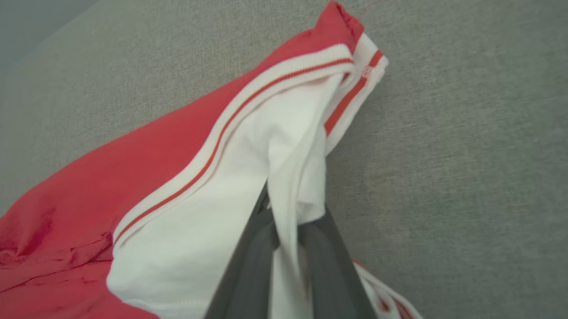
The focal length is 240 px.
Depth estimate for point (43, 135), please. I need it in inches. 9.2 inches.
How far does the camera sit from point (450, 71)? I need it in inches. 4.8 inches.
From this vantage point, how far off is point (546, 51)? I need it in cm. 11.1 centimeters.
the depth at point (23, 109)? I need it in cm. 26.4 centimeters.
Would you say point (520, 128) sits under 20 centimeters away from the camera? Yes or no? Yes.
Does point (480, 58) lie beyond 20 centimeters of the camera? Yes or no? No.
